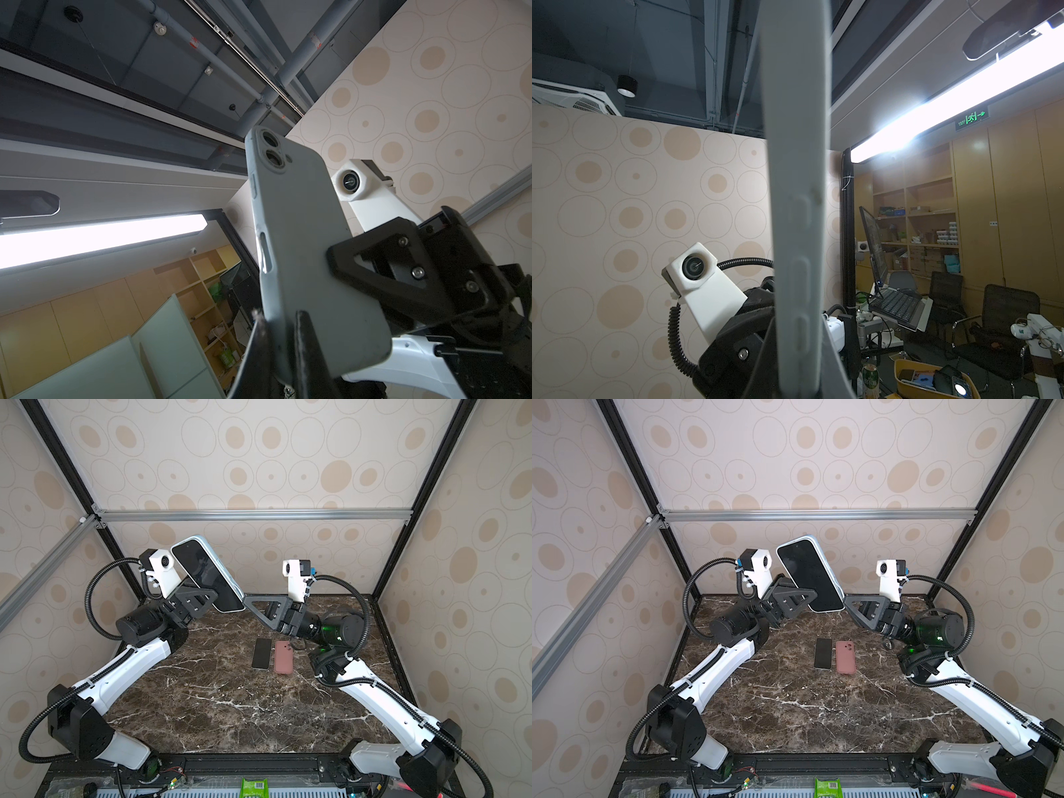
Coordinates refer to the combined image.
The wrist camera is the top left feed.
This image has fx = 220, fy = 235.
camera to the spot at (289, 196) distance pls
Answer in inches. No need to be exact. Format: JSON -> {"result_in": 6}
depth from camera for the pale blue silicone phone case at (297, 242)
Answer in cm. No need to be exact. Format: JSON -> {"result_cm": 12}
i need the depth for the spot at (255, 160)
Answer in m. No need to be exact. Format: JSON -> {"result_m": 0.14}
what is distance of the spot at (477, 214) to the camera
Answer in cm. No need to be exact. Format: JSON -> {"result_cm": 51}
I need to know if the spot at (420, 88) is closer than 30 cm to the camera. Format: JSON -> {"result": false}
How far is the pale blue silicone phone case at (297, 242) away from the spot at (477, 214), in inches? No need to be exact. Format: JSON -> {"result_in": 25}
